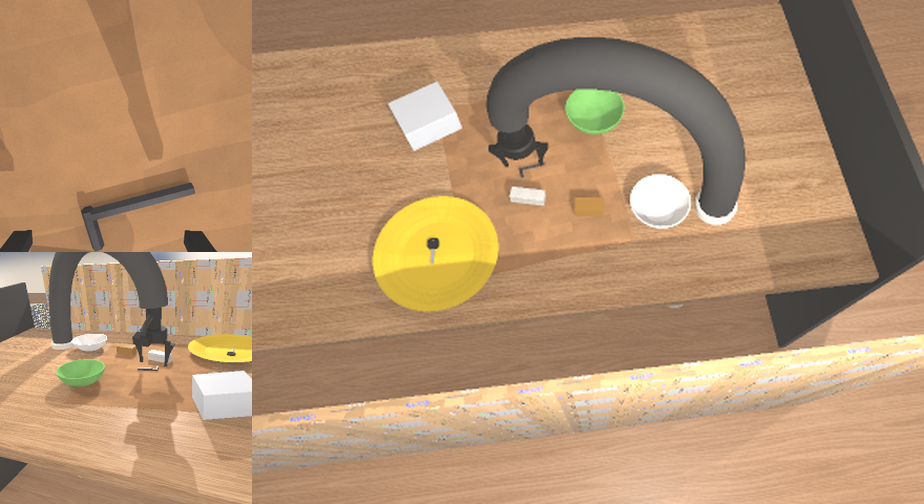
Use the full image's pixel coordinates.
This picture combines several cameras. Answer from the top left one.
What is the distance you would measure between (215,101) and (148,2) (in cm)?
5.8

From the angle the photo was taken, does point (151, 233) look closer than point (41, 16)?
No

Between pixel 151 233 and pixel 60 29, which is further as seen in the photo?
pixel 151 233

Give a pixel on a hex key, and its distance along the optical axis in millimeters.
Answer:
(127, 206), 112 millimeters

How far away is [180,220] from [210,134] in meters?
0.053

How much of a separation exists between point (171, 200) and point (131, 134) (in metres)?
0.045

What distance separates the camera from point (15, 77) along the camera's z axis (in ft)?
0.324

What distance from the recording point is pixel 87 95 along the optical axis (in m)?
0.104

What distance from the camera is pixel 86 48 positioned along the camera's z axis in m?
0.100

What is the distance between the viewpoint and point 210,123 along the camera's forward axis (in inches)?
4.51

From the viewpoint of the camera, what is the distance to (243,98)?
0.114 meters

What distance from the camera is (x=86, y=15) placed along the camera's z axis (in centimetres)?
9.7

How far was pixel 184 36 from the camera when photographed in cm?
10.4

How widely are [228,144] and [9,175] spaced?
116 mm

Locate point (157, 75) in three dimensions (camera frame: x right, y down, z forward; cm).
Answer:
(1.5, -2.5, 10.6)

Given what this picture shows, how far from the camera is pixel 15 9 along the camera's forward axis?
0.093m

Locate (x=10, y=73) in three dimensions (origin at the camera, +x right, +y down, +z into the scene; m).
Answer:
(-0.054, -0.024, 0.098)
